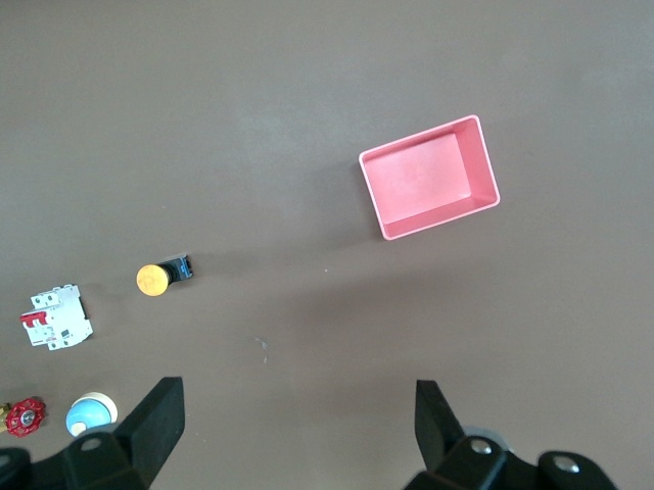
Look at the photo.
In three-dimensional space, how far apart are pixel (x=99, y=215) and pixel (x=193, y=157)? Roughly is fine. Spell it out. Sixteen centimetres.
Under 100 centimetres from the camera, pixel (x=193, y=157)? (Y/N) Y.
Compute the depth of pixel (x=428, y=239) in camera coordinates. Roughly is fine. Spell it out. Fifty-four centimetres.
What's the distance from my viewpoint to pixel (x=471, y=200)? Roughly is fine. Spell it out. Fifty-two centimetres.
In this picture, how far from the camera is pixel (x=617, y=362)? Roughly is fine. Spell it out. Fifty-seven centimetres.
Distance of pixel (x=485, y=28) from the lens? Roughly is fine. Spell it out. Fifty centimetres.
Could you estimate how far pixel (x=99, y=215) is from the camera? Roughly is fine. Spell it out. Fifty-four centimetres.
